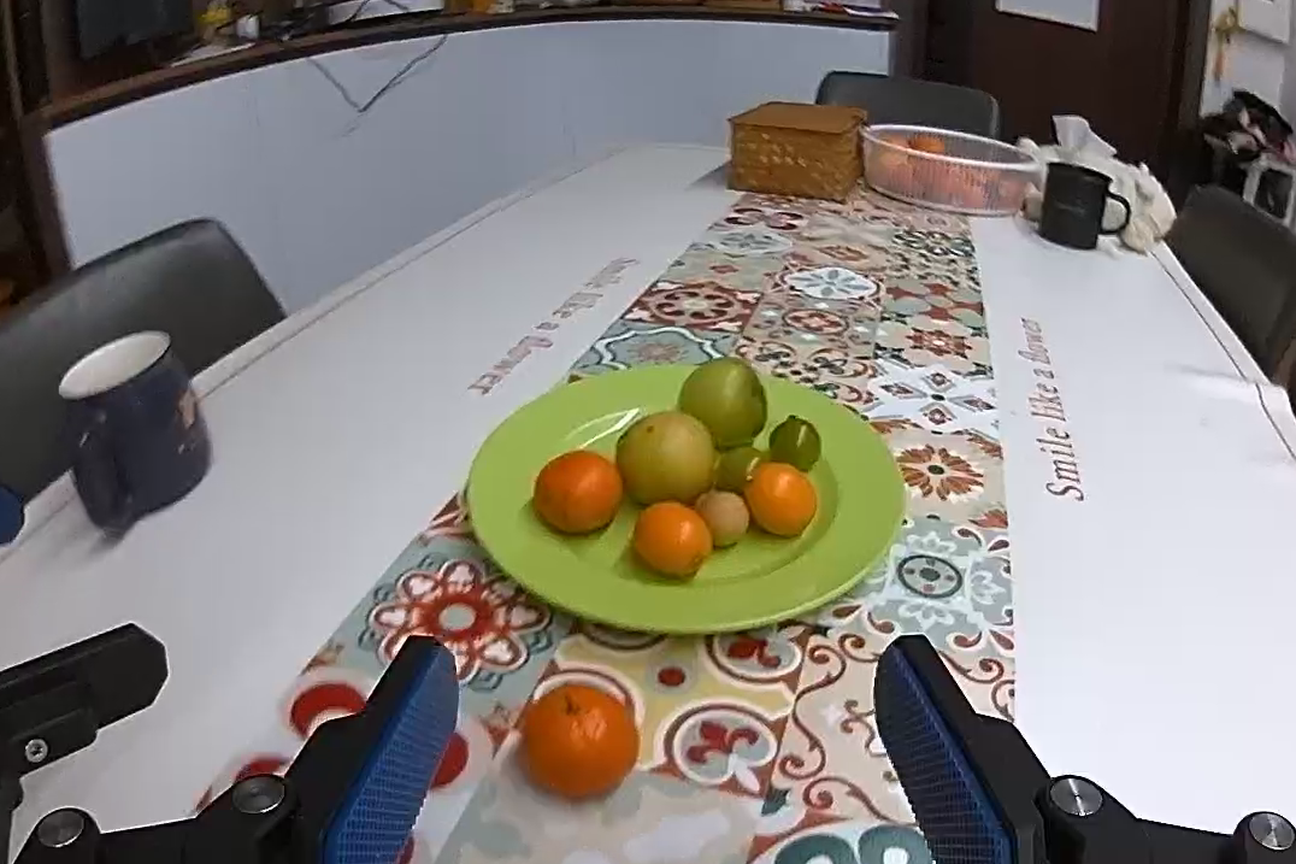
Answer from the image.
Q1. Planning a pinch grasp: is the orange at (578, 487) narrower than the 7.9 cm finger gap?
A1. yes

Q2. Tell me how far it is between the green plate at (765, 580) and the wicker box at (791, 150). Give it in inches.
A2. 28.4 in

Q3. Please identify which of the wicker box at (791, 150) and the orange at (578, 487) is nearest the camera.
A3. the orange

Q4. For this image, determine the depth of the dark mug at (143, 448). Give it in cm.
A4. 35.1 cm

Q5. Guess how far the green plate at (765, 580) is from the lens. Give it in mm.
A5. 319 mm

